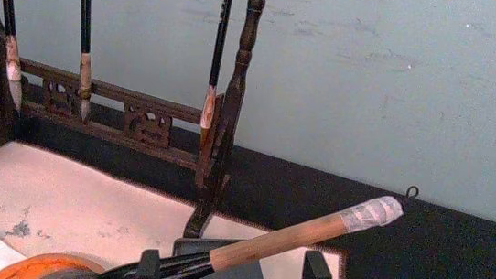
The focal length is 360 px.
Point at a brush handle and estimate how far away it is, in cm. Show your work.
Location: (377, 211)
Opposite edges: (209, 258), (401, 205)
Span in pixels = sqrt((401 - 209)**2 + (258 - 205)**2) = 199 px
True span ~ 11.6 cm
Distance from the camera = focal length * true span / span in pixels = 360 * 11.6 / 199 = 21.0 cm
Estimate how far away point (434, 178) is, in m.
0.443
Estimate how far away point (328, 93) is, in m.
0.438
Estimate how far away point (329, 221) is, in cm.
21.1
